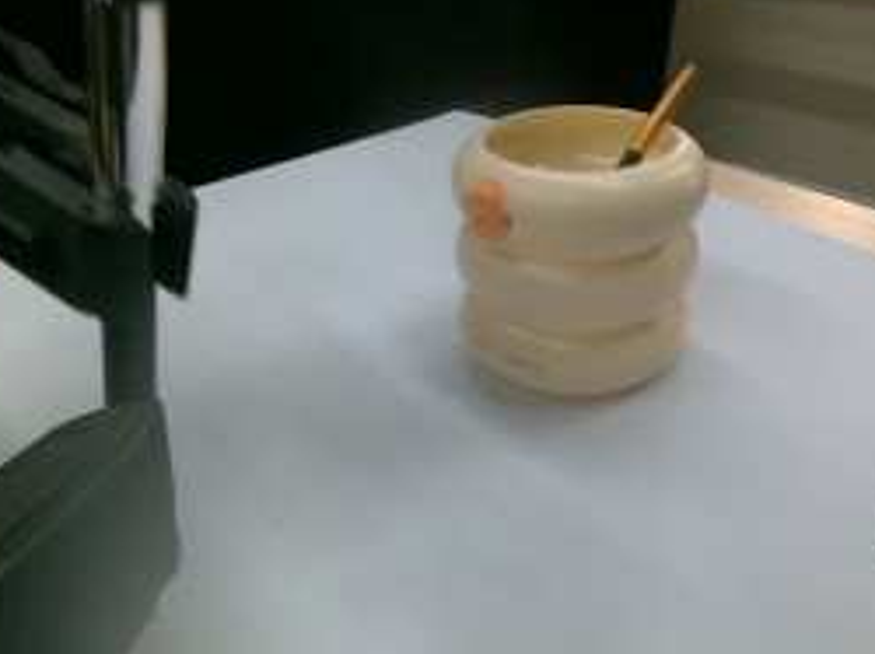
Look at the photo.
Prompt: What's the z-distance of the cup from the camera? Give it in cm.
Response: approx. 27.7 cm

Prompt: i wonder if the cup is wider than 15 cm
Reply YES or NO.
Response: NO

